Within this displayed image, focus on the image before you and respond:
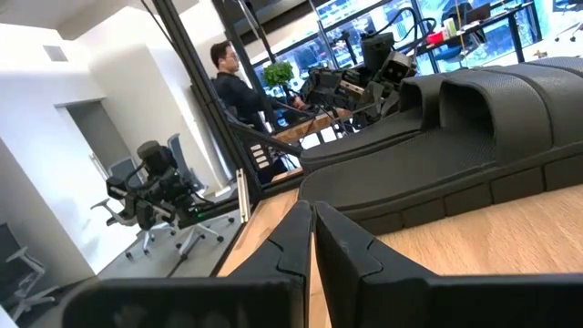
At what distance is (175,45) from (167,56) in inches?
165.53

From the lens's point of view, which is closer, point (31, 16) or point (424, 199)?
point (424, 199)

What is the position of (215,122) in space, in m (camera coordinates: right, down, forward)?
(-0.195, -0.109, 0.774)

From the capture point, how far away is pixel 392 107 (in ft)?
2.011

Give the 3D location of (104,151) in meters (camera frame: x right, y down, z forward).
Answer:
(-2.711, -0.180, 4.281)

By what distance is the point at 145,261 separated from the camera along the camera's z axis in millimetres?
3304

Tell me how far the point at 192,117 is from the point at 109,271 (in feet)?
7.538

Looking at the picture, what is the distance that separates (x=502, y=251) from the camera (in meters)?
0.318

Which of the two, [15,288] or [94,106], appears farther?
[94,106]

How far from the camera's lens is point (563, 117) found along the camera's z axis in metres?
0.336

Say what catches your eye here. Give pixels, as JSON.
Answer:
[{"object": "black slides", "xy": [455, 137]}]

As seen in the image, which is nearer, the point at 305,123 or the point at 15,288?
the point at 305,123

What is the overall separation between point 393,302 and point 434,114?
1.848 feet

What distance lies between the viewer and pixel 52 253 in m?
3.593

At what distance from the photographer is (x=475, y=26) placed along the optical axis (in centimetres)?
389.6

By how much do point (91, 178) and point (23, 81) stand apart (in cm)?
139.2

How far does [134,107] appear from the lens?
4.412m

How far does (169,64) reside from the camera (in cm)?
441.3
